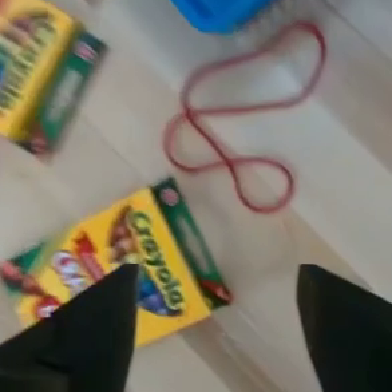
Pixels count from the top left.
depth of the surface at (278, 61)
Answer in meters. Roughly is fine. 0.22 meters, roughly.
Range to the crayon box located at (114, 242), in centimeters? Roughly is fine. 22 centimeters, roughly.
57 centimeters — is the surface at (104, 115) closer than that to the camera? Yes.
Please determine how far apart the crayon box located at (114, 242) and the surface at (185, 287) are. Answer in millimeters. It's about 42 millimeters.
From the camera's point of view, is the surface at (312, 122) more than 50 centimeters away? No.
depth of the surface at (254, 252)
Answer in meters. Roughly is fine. Somewhere near 0.22 meters.
